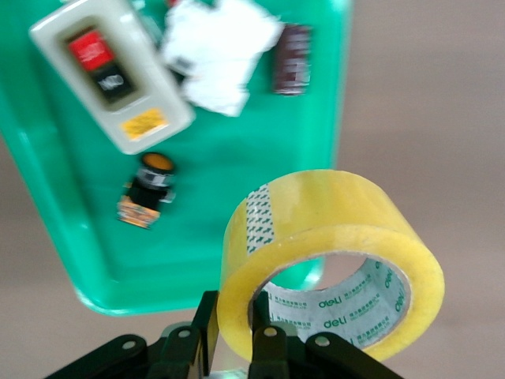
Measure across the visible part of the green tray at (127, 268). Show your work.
Physical size: about 26.6 cm
Edge pixels: (13, 157), (334, 157)
Size in the image = 334 - 13 = 321 px
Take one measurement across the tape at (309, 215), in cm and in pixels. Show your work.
Physical size: about 9.6 cm
Edge pixels: (222, 264), (439, 264)
Size in the image = 439 - 222 = 217 px
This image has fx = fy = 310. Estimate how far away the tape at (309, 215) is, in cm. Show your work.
Depth = focal length * physical size / size in the image = 310 * 9.6 / 217 = 13.7 cm
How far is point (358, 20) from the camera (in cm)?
24.3
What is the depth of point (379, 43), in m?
0.254
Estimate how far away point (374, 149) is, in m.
0.306
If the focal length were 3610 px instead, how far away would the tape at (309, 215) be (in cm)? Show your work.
Depth = focal length * physical size / size in the image = 3610 * 9.6 / 217 = 159.7 cm
